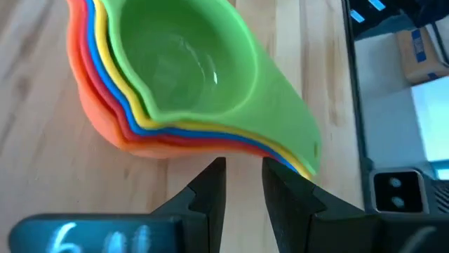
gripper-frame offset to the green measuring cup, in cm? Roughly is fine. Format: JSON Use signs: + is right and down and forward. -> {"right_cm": -2, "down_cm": -4, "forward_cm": 5}
